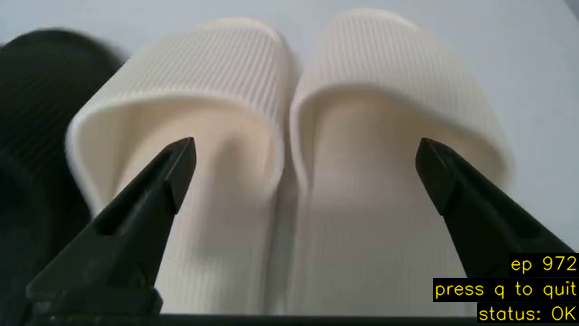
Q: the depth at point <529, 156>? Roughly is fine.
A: 21 cm
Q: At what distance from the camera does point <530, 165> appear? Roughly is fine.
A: 21 cm
